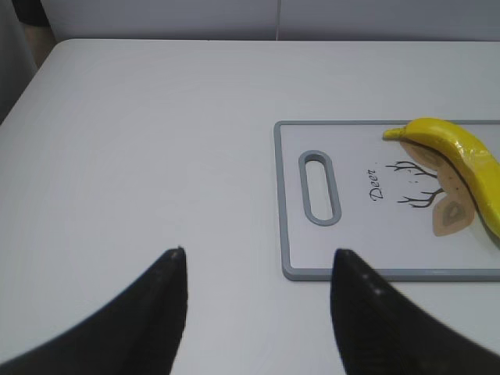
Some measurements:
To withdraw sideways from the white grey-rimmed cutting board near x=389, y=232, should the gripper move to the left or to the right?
Left
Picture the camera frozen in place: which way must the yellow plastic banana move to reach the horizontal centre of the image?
Left
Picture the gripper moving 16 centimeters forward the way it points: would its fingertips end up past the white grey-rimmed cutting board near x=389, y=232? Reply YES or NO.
NO
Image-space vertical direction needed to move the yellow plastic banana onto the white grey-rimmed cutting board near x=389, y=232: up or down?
Down
